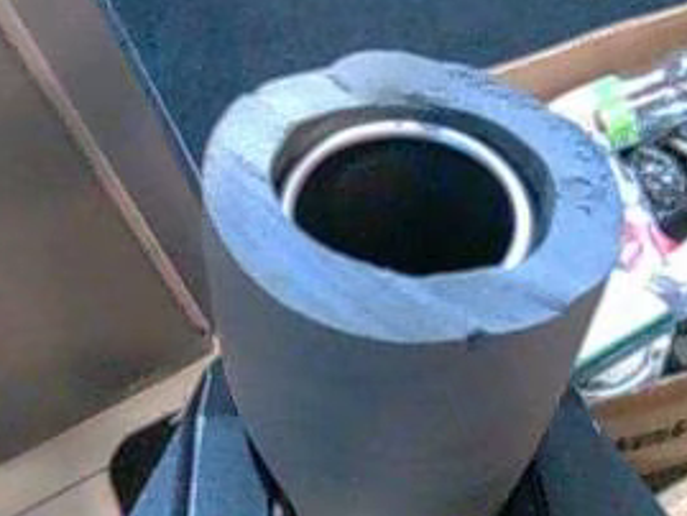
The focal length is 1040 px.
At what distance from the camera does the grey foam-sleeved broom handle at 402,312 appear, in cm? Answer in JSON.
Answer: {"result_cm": 6.0}
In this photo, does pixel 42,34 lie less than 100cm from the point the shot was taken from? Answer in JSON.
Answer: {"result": true}
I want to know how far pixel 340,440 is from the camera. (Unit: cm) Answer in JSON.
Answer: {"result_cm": 6.8}
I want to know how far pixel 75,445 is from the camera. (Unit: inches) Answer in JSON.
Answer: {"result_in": 40.0}
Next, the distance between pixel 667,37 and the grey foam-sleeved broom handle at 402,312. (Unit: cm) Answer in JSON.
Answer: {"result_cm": 90.5}
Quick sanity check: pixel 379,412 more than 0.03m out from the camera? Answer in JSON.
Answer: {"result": true}
